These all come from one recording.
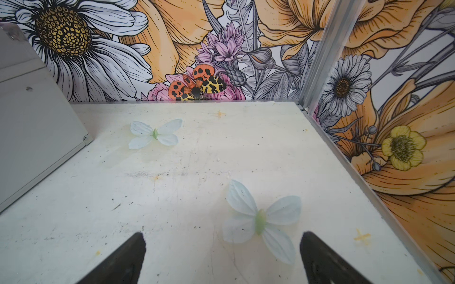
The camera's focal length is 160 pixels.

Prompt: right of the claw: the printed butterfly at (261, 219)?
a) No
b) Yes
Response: b) Yes

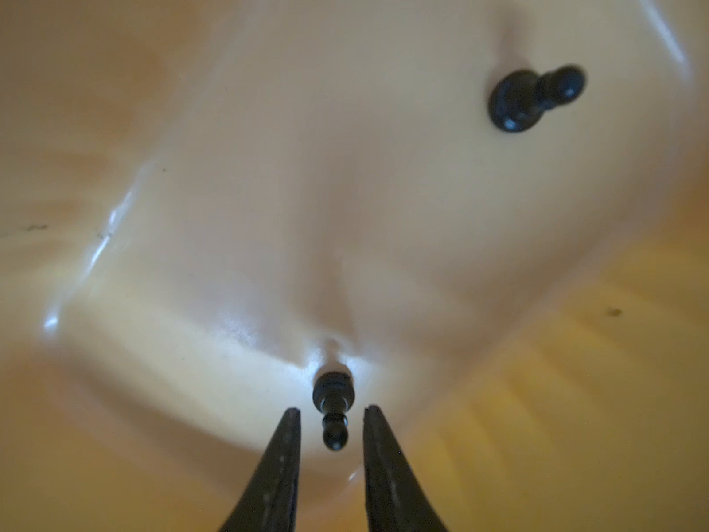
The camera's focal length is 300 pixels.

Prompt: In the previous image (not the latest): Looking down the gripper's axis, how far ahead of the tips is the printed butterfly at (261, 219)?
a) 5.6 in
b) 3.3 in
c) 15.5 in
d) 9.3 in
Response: b) 3.3 in

